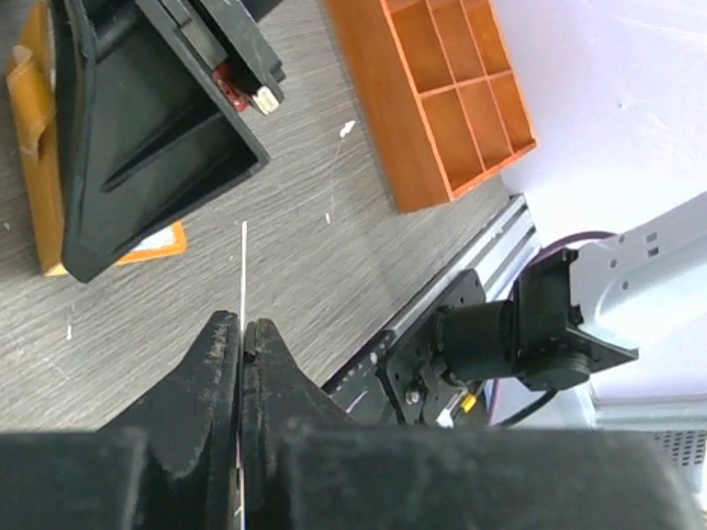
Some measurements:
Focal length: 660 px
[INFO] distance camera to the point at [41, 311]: 28.4 cm
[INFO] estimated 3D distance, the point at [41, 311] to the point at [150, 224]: 10.4 cm
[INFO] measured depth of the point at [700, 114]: 70.5 cm
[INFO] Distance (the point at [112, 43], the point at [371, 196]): 37.3 cm
